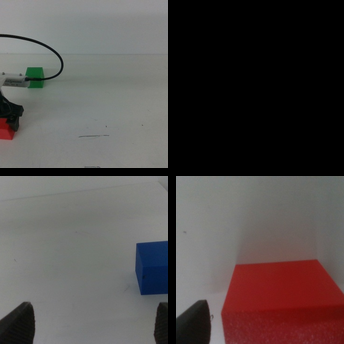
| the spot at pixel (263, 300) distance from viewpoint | 10 cm |
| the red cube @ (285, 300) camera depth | 10 cm |
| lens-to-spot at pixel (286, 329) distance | 9 cm |
